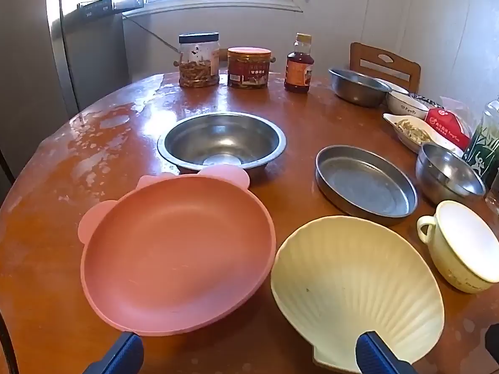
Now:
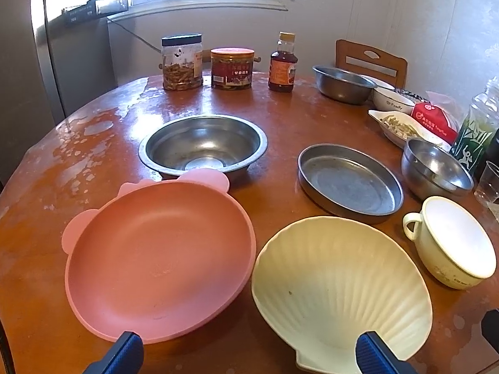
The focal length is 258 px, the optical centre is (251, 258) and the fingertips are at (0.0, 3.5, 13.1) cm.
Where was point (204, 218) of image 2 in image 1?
[224, 213]
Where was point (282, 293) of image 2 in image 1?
[299, 289]
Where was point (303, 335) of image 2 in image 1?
[320, 332]
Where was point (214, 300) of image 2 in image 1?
[233, 295]
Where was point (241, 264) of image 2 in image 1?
[261, 260]
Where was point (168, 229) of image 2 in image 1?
[187, 222]
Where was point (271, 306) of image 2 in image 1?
[289, 302]
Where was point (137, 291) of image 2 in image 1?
[155, 283]
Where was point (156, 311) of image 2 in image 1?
[173, 304]
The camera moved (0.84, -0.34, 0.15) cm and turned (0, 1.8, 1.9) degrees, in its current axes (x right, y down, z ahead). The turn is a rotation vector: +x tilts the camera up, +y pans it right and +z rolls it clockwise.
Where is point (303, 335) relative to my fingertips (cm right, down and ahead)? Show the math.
Same point in image 1: (320, 332)
Lens distortion: small
With the camera's turn undone = (320, 332) rotated by (0, -1.8, -1.9) degrees = (314, 329)
Disparity in x = 314 - 303 = 11 px
Pixels from centre = 314 - 251 = 63 px
Depth = (focal length * move right - pixels from centre * move ahead) / disparity = (258 * 0.84 - 63 * 0.15) / 11 = (216.72 - 9.45) / 11 = 207.27 / 11 = 18.8 cm
Right of the camera ≈ 4.0 cm
Down from the camera ≈ 5.9 cm
Offset = (right, down, depth) - fingertips = (4.0, 5.9, 18.8) - (0.0, 3.5, 13.1) = (4.0, 2.4, 5.7) cm
Between the fingers? no
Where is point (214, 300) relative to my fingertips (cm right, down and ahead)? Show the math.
Same point in image 1: (233, 295)
Lens distortion: small
With the camera's turn undone = (233, 295) rotated by (0, -1.8, -1.9) degrees = (226, 296)
Disparity in x = 226 - 214 = 12 px
Pixels from centre = 226 - 251 = -25 px
Depth = (focal length * move right - pixels from centre * move ahead) / disparity = (258 * 0.84 - (-25) * 0.15) / 12 = (216.72 - (-3.75)) / 12 = 220.47 / 12 = 18.4 cm
Right of the camera = (x - centre x) * depth / focal length = (214 - 251) * 18.4 / 258 = -2.6 cm
Down from the camera = (y - centre y) * depth / focal length = (300 - 258) * 18.4 / 258 = 3.0 cm
Offset = (right, down, depth) - fingertips = (-2.6, 3.0, 18.4) - (0.0, 3.5, 13.1) = (-2.6, -0.5, 5.3) cm
Between the fingers? no
